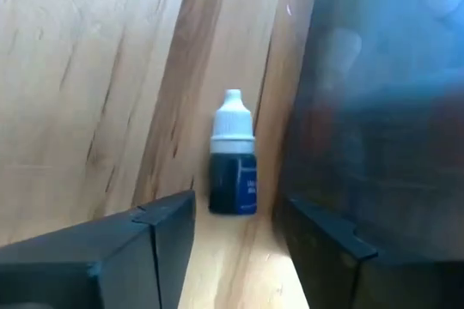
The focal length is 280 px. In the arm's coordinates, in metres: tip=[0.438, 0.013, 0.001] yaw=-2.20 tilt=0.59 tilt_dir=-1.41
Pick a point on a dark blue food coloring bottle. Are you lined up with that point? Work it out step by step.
Dark blue food coloring bottle: pixel (235, 175)
Spot straight below the gripper: (241, 203)
Gap right in the image ≈ -0.004 m
Gap up in the image ≈ 0.011 m
Image right, in the arm's axes = (cos(yaw), sin(yaw)) = (cos(-2.20), sin(-2.20)) = (-0.589, -0.808)
Image up, in the arm's axes = (-sin(yaw), cos(yaw)) = (0.808, -0.589)
Move = gap right × image right + gap up × image up = -0.004 × (-0.589, -0.808) + 0.011 × (0.808, -0.589) = (0.011, -0.003) m
Goal = tip + move = (0.438, 0.013) + (0.011, -0.003) = (0.449, 0.010) m
Distance to move = √(0.011² + (-0.003)²) = 0.011 m
Lined up (within 0.02 m)? 0.011 < 0.02, so yes
